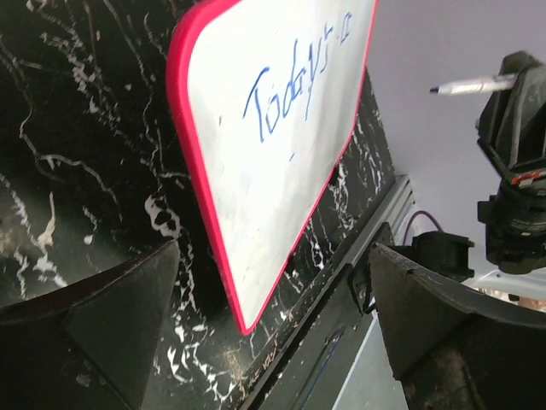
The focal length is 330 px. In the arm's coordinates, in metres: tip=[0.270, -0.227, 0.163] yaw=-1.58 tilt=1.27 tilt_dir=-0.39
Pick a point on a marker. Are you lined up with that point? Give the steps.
Marker: at (484, 84)
Where the gripper would land if lowered straight down: (109, 261)
Error right in the picture: about 0.125 m
Error up in the picture: about 0.116 m
Picture right, in the arm's axes = (cos(yaw), sin(yaw)) = (cos(-1.58), sin(-1.58)) = (-0.009, -1.000)
Picture up, in the arm's axes = (-sin(yaw), cos(yaw)) = (1.000, -0.009)
Move = error right * picture right + error up * picture up = 0.125 * (-0.009, -1.000) + 0.116 * (1.000, -0.009) = (0.115, -0.126) m
Goal = tip + move = (0.270, -0.227) + (0.115, -0.126) = (0.385, -0.353) m
Length of the move = sqrt(0.115^2 + (-0.126)^2) = 0.171 m
Lined up (within 0.02 m)? 0.171 >= 0.02, so no
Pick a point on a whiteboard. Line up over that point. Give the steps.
Whiteboard: at (266, 73)
Where the gripper would land if lowered straight down: (109, 261)
Error right in the picture: about 0.003 m
Error up in the picture: about 0.095 m
Picture right, in the arm's axes = (cos(yaw), sin(yaw)) = (cos(-1.58), sin(-1.58)) = (-0.009, -1.000)
Picture up, in the arm's axes = (-sin(yaw), cos(yaw)) = (1.000, -0.009)
Move = error right * picture right + error up * picture up = 0.003 * (-0.009, -1.000) + 0.095 * (1.000, -0.009) = (0.095, -0.004) m
Goal = tip + move = (0.270, -0.227) + (0.095, -0.004) = (0.365, -0.231) m
Length of the move = sqrt(0.095^2 + (-0.004)^2) = 0.095 m
Lined up before the move (within 0.02 m)? 0.095 >= 0.02, so no
